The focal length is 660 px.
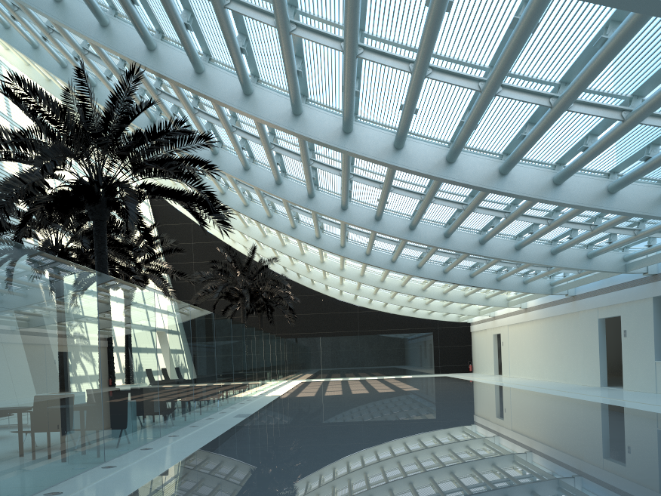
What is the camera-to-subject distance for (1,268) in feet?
21.2

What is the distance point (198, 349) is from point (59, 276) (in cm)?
761

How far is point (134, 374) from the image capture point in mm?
10294

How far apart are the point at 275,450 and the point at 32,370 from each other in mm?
4024

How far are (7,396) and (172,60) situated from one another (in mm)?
7861

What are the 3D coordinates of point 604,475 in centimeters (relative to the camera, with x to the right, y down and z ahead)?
(293, 240, 677)

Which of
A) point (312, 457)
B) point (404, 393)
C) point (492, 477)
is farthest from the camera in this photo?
point (404, 393)

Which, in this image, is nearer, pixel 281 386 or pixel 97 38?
pixel 97 38

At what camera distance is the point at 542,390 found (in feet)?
69.8

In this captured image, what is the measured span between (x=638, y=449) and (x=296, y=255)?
74.8ft

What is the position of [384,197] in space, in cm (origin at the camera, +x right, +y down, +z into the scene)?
(124, -113, 1569)

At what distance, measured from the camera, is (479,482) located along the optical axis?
6.64 meters

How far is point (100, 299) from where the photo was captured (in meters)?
9.11

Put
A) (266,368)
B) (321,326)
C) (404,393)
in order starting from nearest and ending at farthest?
(404,393) → (266,368) → (321,326)

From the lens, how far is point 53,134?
1141 cm

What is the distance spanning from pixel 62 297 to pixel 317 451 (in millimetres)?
4134

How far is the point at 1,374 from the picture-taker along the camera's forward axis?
621cm

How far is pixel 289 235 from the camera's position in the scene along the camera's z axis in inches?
959

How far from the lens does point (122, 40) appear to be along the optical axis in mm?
12601

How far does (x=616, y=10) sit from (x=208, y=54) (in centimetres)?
732

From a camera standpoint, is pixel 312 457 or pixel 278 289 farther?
pixel 278 289

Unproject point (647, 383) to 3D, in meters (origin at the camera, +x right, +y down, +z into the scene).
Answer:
(8.85, 3.77, 18.17)

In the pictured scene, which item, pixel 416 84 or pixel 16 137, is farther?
pixel 16 137
